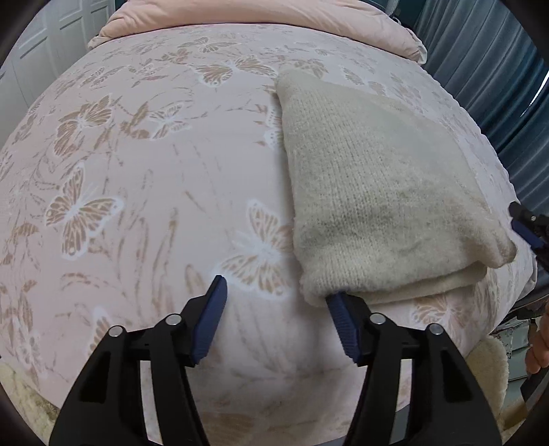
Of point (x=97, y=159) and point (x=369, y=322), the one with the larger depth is point (x=97, y=159).
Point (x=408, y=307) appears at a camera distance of 15.3 centimetres.
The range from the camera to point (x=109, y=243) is 13.2 centimetres.
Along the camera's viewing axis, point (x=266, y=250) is 15.8 centimetres out.
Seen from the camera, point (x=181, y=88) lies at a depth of 24.6 centimetres.
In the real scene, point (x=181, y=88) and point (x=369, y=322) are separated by 34.4 centimetres, point to point.
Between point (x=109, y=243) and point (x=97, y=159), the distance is 11.8 centimetres.
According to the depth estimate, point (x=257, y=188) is 18.4 centimetres from the camera.
